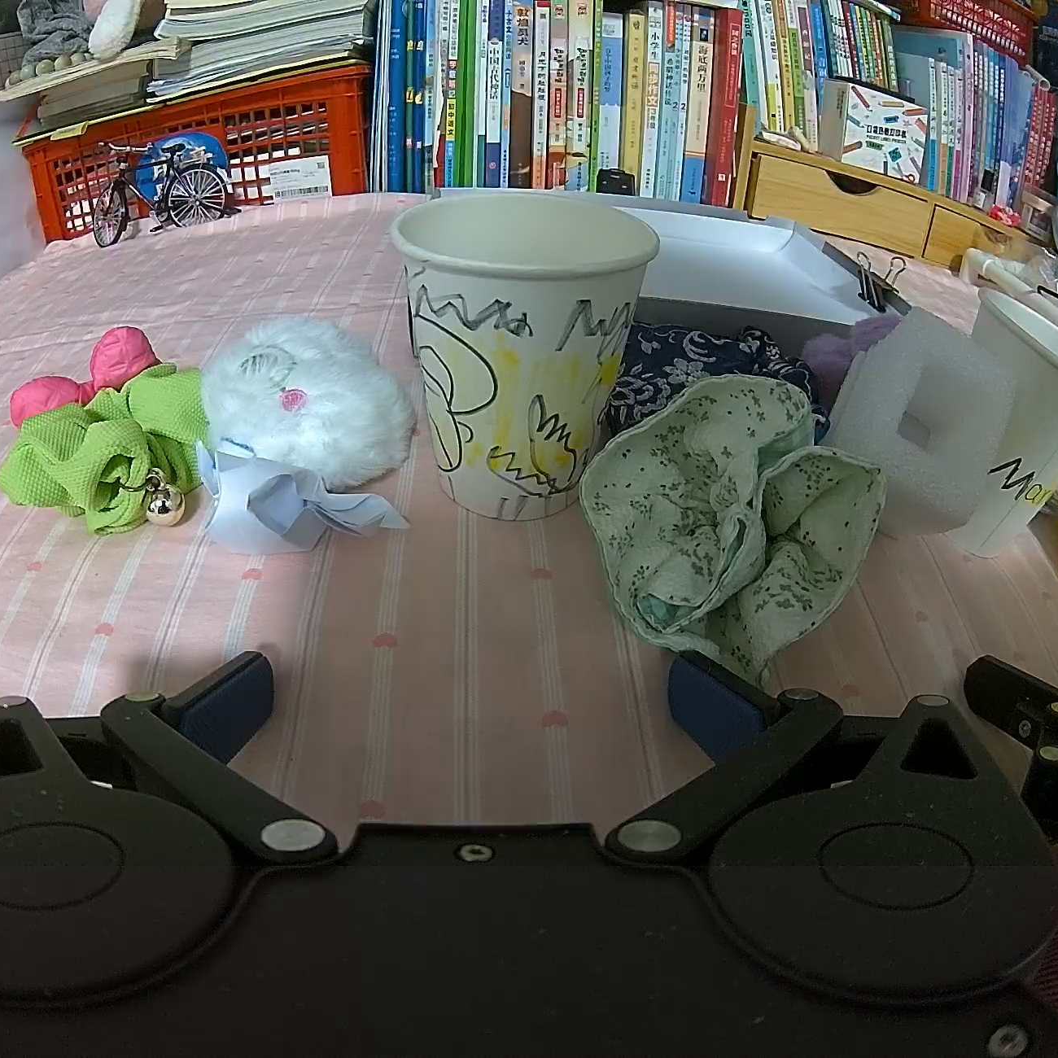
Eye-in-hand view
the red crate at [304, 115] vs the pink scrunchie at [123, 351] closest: The pink scrunchie.
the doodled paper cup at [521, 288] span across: 59 mm.
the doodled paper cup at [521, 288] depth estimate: 135 mm.
